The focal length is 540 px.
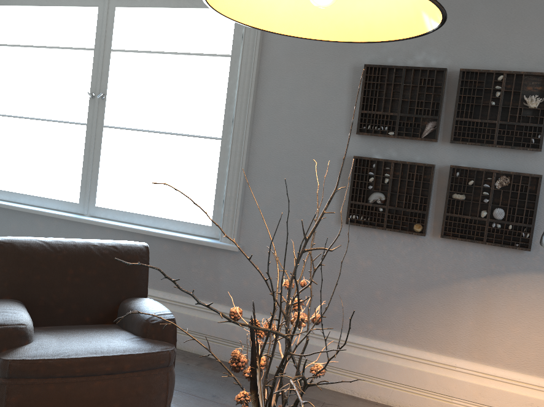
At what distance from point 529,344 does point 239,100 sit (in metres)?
2.24

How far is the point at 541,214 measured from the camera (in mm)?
2960

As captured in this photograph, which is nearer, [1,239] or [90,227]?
[1,239]

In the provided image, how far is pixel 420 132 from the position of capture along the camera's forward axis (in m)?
3.15

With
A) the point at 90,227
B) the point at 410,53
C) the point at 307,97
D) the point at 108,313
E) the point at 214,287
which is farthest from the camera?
the point at 90,227

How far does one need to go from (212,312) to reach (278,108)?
4.67ft

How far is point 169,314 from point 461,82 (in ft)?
6.64

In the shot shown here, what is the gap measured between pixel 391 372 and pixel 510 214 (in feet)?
3.75

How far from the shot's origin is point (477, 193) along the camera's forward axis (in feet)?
10.0

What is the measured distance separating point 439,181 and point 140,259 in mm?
1761

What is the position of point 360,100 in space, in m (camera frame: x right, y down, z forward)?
(0.53, -0.63, 3.29)

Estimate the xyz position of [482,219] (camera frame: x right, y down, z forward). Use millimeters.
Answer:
(1161, 86, 3005)

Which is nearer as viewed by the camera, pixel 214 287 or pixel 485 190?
pixel 485 190

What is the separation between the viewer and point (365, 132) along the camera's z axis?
323 cm

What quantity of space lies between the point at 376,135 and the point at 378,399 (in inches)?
62.0

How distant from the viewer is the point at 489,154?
304cm

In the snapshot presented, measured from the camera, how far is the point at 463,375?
3.10 m

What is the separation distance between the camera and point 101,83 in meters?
3.99

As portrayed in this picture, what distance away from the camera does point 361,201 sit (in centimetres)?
324

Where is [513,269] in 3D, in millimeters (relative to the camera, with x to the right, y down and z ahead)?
(1332, 364, 3017)

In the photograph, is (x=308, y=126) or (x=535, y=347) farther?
(x=308, y=126)

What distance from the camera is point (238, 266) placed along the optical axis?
11.8 ft

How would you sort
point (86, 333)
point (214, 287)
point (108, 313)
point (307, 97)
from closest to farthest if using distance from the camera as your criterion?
point (86, 333) → point (108, 313) → point (307, 97) → point (214, 287)
